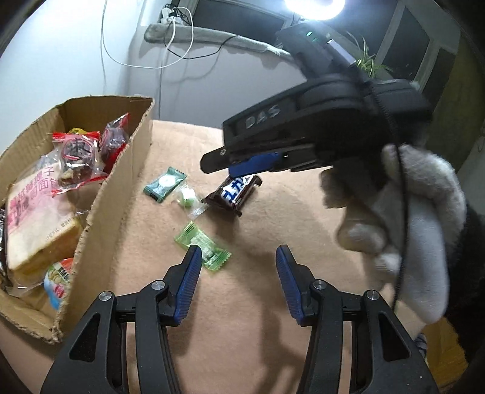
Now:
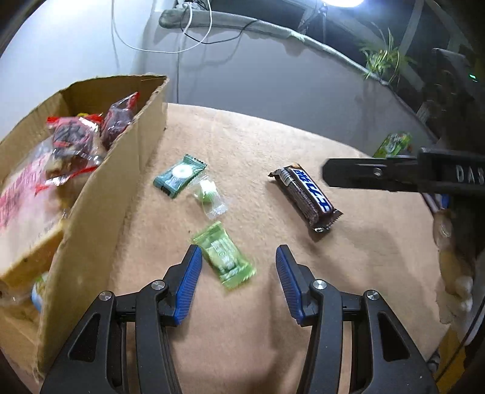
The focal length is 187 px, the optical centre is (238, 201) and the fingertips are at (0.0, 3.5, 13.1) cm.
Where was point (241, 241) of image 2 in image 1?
[217, 236]
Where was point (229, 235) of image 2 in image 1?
[207, 231]
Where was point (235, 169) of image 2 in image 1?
[211, 179]
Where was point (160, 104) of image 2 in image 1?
[148, 123]
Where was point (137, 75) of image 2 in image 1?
[127, 96]
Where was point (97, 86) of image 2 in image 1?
[91, 104]
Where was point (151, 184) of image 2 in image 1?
[141, 192]
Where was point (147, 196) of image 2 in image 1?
[139, 201]
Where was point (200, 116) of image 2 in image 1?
[181, 132]
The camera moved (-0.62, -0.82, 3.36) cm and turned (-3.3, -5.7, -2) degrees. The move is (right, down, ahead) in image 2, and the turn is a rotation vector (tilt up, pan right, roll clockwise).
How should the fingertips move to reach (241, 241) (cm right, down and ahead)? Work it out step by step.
Match in image 1: (217, 236)
Lens distortion: small
Corrected for the turn = (217, 236) rotated by (3.3, 5.7, 2) degrees = (235, 224)
Parallax in y = 224 - 241 = -17 px
Pixels from centre = 224 - 201 = 23 px
Depth = (focal length × move down - pixels from centre × move ahead) / parallax = (187 × (-0.82) - 23 × 3.36) / (-17) = (-153.34 - 77.28) / (-17) = -230.62 / (-17) = 13.6 cm
Right of the camera = (x - centre x) × depth / focal length = (241 - 238) × 13.6 / 187 = 0.2 cm
Down from the camera = (y - centre y) × depth / focal length = (241 - 201) × 13.6 / 187 = 2.9 cm
From the fingertips = (right, down, depth) - fingertips = (0.2, 2.9, 13.6) - (0.0, 3.5, 13.1) = (0.2, -0.6, 0.5) cm
Would closing now pinch that exact spot? maybe
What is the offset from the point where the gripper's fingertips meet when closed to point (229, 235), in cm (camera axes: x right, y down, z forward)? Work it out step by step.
Match in image 1: (207, 231)
Lens distortion: small
Corrected for the turn = (207, 231) rotated by (3.3, 5.7, 2) degrees = (225, 219)
Parallax in y = 219 - 235 = -16 px
Pixels from centre = 219 - 201 = 18 px
Depth = (focal length × move down - pixels from centre × move ahead) / parallax = (187 × (-0.82) - 18 × 3.36) / (-16) = (-153.34 - 60.48) / (-16) = -213.82 / (-16) = 13.4 cm
Right of the camera = (x - centre x) × depth / focal length = (229 - 238) × 13.4 / 187 = -0.6 cm
Down from the camera = (y - centre y) × depth / focal length = (235 - 201) × 13.4 / 187 = 2.4 cm
From the fingertips = (right, down, depth) - fingertips = (-0.6, 2.4, 13.4) - (0.0, 3.5, 13.1) = (-0.6, -1.1, 0.3) cm
Would closing now pinch that exact spot? maybe
